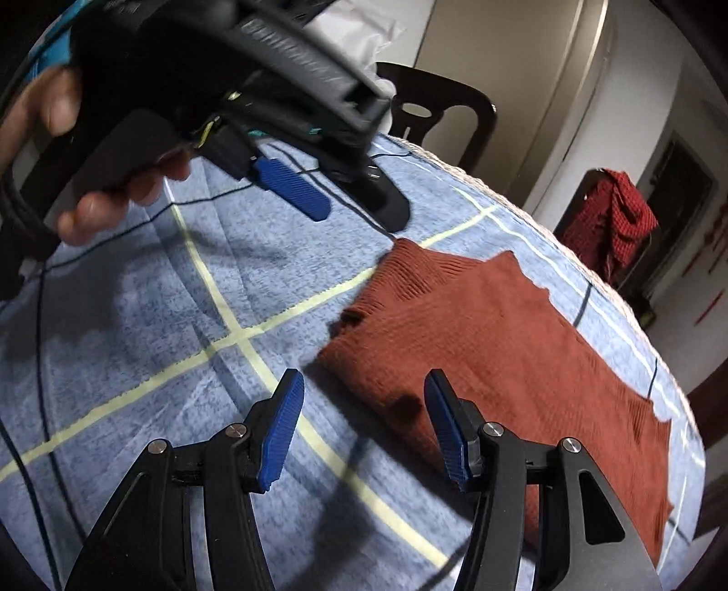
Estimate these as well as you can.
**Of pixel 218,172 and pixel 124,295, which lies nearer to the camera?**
pixel 124,295

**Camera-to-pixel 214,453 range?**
~6.3 cm

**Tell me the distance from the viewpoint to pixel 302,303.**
~16.3 cm

